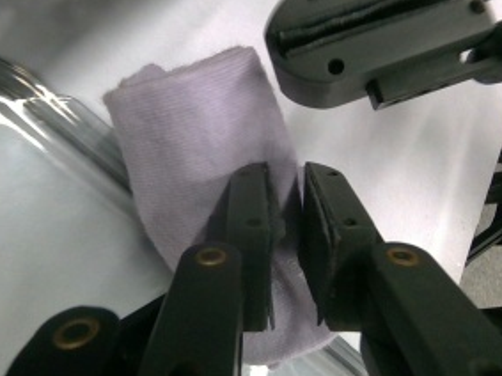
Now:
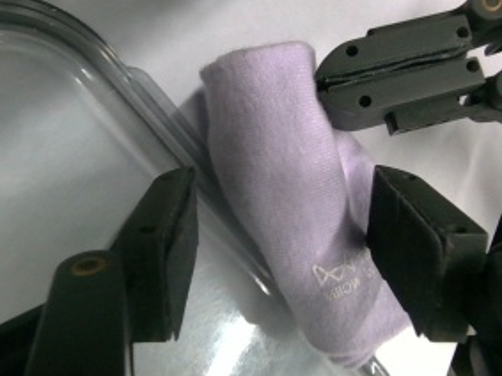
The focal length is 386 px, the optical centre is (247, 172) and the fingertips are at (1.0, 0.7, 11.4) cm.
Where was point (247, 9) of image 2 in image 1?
[182, 18]
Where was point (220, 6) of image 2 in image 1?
[151, 20]
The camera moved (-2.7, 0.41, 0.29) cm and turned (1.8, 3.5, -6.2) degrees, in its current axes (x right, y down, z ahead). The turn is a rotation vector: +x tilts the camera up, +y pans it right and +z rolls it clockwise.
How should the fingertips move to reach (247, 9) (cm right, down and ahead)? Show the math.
Match in image 1: (182, 18)
Lens distortion: small
Without the rotation = (182, 18) rotated by (-1.8, -3.5, 6.2) degrees = (175, 23)
Shift in x = 175 - 247 = -72 px
Pixels from centre = 175 - 247 = -72 px
Depth = (focal length * move right - pixels from centre * move ahead) / shift = (386 * (-2.7) - (-72) * 0.29) / (-72) = (-1042.2 - (-20.88)) / (-72) = -1021.32 / (-72) = 14.2 cm
Right of the camera = (x - centre x) * depth / focal length = (247 - 247) * 14.2 / 386 = 0.0 cm
Down from the camera = (y - centre y) * depth / focal length = (9 - 172) * 14.2 / 386 = -6.0 cm
Offset = (right, down, depth) - fingertips = (0.0, -6.0, 14.2) - (1.0, 0.7, 11.4) = (-1.0, -6.7, 2.8) cm
Between the fingers? no
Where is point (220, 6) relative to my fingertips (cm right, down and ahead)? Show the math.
Match in image 1: (151, 20)
Lens distortion: small
Without the rotation = (151, 20) rotated by (-1.8, -3.5, 6.2) degrees = (143, 21)
Shift in x = 143 - 220 = -77 px
Pixels from centre = 143 - 247 = -104 px
Depth = (focal length * move right - pixels from centre * move ahead) / shift = (386 * (-2.7) - (-104) * 0.29) / (-77) = (-1042.2 - (-30.16)) / (-77) = -1012.04 / (-77) = 13.1 cm
Right of the camera = (x - centre x) * depth / focal length = (220 - 247) * 13.1 / 386 = -0.9 cm
Down from the camera = (y - centre y) * depth / focal length = (6 - 172) * 13.1 / 386 = -5.6 cm
Offset = (right, down, depth) - fingertips = (-0.9, -5.6, 13.1) - (1.0, 0.7, 11.4) = (-1.9, -6.3, 1.7) cm
Between the fingers? no
